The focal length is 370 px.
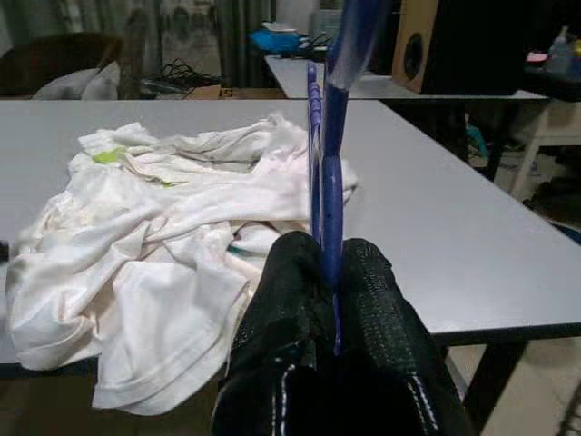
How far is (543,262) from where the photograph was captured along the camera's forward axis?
1.140 feet

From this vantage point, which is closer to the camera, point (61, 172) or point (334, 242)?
point (334, 242)

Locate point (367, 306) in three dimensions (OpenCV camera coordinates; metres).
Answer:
(0.014, 0.017, 0.067)

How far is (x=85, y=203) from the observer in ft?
1.275

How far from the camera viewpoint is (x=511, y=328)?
277 millimetres

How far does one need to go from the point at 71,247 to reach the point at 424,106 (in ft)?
3.089

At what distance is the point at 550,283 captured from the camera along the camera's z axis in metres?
0.321

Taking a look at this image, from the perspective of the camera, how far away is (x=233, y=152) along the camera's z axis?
1.645ft

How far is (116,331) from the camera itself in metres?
0.237

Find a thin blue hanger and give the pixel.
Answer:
[331, 163]

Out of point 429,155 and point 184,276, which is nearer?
point 184,276

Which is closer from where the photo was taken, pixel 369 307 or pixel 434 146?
pixel 369 307

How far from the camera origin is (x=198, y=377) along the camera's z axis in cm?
21.7

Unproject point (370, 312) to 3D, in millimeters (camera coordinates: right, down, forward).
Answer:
(14, 17, 65)

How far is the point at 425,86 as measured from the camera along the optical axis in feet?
3.057

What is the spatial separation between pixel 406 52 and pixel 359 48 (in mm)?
1090

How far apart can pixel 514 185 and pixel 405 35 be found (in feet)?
1.778

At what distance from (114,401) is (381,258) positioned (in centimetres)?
20.4
